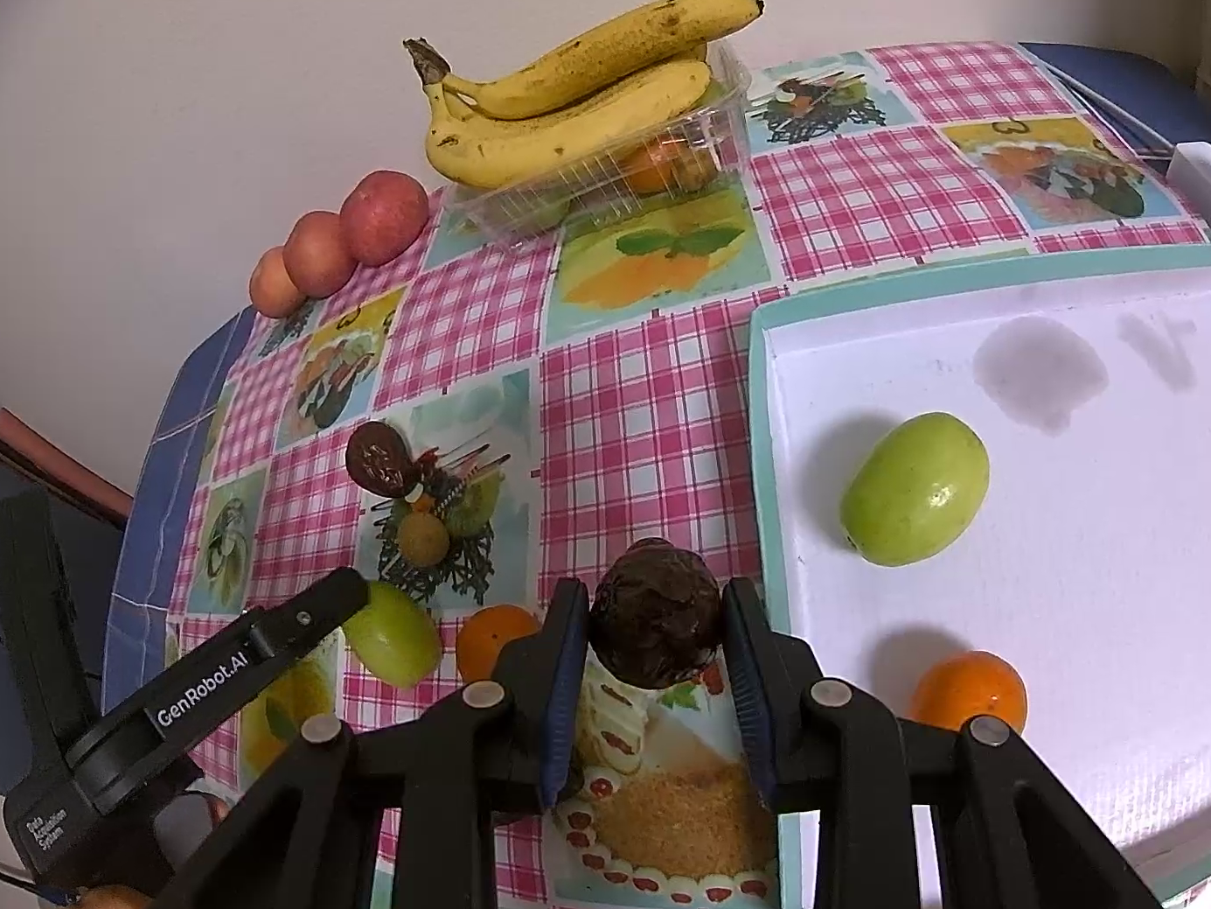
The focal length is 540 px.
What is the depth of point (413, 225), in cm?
37.3
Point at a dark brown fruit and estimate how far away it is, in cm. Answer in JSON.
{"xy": [653, 622], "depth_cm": 11.0}
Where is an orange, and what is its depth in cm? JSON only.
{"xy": [964, 686], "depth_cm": 11.6}
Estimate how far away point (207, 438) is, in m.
0.405
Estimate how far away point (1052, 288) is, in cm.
16.2
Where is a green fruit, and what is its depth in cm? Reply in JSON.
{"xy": [921, 488], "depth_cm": 13.5}
